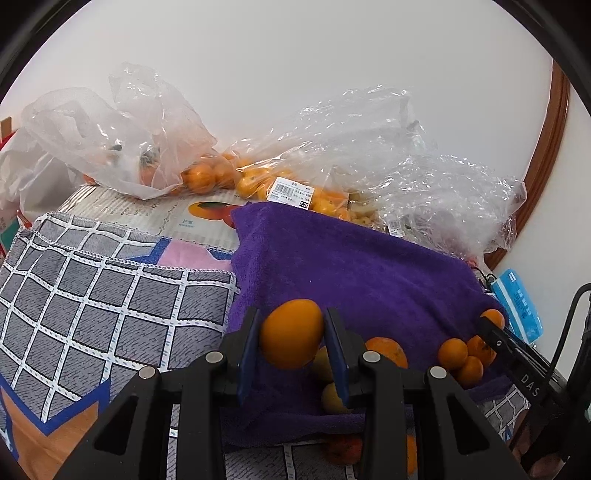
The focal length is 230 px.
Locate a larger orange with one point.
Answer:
(385, 350)

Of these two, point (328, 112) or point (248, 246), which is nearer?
point (248, 246)

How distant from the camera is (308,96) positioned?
0.288 m

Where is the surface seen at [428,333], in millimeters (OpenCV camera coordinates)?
(149, 84, 205)

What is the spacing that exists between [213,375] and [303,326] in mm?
51

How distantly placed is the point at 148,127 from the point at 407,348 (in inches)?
12.21

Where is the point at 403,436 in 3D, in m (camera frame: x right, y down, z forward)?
(0.029, 0.047, 0.040)

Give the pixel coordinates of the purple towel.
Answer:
(351,265)

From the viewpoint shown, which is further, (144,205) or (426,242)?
(426,242)

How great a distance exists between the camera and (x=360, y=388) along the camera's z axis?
0.218 feet

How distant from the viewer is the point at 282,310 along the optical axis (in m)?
0.114

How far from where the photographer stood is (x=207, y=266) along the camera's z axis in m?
0.193

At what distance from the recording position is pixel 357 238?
0.258 meters

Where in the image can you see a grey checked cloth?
(92, 302)

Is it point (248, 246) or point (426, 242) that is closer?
point (248, 246)

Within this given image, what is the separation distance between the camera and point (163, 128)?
0.517 feet

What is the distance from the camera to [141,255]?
0.575 ft

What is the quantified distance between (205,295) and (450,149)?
492mm

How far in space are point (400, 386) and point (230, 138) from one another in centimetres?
37.2

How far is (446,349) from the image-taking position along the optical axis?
17.0 centimetres
